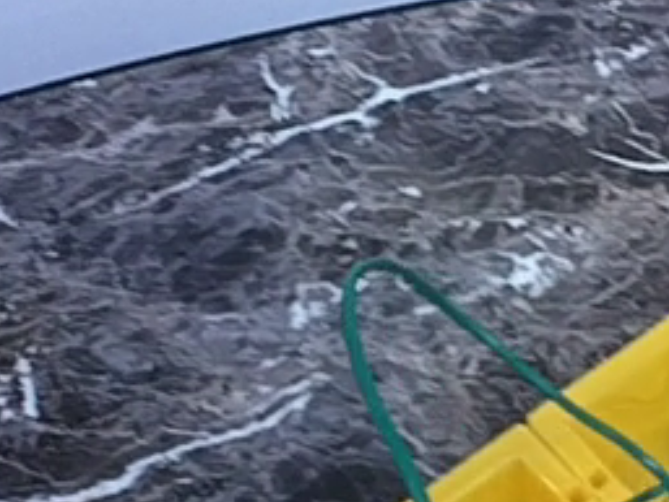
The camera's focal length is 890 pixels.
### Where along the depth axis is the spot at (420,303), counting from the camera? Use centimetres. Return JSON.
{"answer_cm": 44.3}

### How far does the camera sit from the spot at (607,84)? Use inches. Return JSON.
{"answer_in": 20.6}

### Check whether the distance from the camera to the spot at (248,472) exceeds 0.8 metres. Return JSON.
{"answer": false}

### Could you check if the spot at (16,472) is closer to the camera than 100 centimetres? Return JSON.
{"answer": true}

